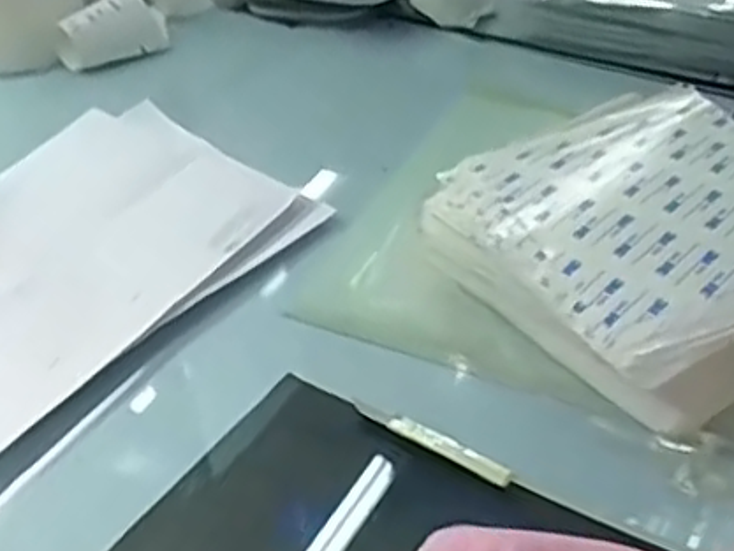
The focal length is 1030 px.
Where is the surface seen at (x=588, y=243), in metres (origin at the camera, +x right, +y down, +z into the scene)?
(0.129, -0.018, 0.593)

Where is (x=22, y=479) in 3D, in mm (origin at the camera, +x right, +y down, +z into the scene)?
(-190, 113, 588)

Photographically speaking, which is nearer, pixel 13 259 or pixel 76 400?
pixel 76 400

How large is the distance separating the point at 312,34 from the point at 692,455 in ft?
1.904

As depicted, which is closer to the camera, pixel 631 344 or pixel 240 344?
pixel 631 344

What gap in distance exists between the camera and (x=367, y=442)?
0.573 meters

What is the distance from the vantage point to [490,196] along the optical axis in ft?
2.099

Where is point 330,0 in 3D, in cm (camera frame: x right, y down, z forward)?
(-3.3, -24.9, 93.8)

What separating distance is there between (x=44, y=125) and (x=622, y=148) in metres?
0.509

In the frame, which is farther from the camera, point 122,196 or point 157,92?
point 157,92

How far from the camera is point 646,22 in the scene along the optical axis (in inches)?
34.49

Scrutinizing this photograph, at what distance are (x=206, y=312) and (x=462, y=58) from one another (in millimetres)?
409

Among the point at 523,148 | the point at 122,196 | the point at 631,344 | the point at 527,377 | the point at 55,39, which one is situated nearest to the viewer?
the point at 631,344

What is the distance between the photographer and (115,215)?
0.738 metres

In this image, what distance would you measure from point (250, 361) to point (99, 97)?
1.281 feet

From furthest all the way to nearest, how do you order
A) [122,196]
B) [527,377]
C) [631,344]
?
[122,196]
[527,377]
[631,344]

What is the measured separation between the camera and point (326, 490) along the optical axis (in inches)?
21.92

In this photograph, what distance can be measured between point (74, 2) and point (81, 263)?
0.345m

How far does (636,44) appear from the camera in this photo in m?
0.882

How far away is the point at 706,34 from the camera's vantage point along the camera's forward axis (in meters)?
0.865

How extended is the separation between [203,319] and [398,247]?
132 millimetres

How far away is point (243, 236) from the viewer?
0.697 meters

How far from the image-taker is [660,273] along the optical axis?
573 mm
